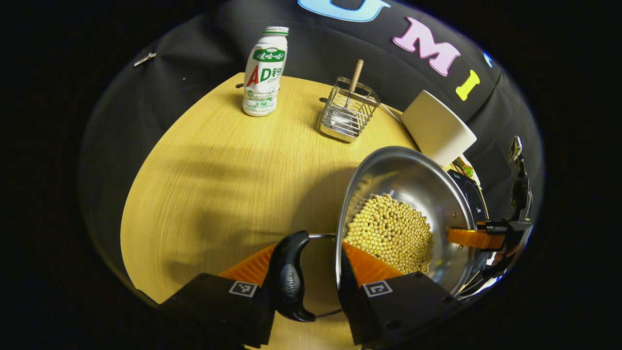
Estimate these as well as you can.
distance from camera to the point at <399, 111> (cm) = 52
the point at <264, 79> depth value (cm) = 18
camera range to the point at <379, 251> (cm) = 17
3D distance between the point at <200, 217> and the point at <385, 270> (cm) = 18
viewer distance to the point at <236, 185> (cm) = 17
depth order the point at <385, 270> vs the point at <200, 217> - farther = point at <200, 217>
